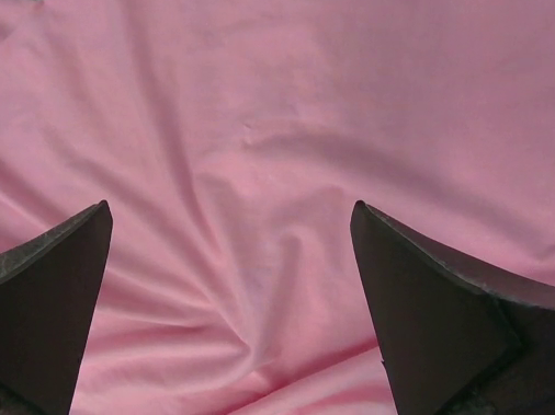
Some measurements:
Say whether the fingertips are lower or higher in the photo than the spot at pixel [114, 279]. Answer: The fingertips are higher in the photo.
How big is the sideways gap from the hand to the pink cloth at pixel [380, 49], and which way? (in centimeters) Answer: Maybe 8.2cm to the right.
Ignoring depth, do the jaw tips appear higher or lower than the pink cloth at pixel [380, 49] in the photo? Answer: In the photo, the jaw tips appear lower than the pink cloth at pixel [380, 49].
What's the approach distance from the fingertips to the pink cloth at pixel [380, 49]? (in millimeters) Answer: About 115mm along the axis.
